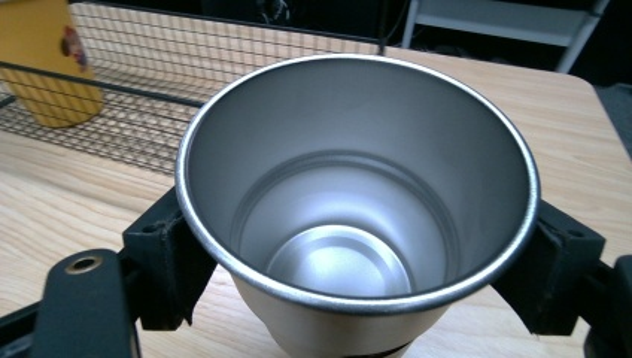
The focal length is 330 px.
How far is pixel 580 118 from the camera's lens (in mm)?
324

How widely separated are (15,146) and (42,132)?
2.4 cm

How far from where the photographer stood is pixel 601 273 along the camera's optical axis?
0.06m

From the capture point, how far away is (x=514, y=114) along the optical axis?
12.94 inches

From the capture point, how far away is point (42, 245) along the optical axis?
0.695ft

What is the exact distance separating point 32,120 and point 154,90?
0.375 ft

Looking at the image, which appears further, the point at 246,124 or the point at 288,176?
the point at 288,176

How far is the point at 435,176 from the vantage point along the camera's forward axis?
0.10 m

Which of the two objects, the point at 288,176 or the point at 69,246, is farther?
the point at 69,246

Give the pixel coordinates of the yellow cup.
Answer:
(51, 63)

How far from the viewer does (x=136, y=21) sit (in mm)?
508

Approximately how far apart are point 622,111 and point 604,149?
1.66m

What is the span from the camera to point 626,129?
1.37 m

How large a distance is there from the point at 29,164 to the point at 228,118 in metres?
0.28

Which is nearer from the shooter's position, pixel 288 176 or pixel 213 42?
pixel 288 176

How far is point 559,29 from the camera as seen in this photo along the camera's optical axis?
138.1 cm

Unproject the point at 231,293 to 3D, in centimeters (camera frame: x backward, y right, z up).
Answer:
(-18.9, -4.9, -6.7)

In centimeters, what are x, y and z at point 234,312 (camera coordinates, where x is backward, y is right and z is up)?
(-18.2, -4.5, -7.5)
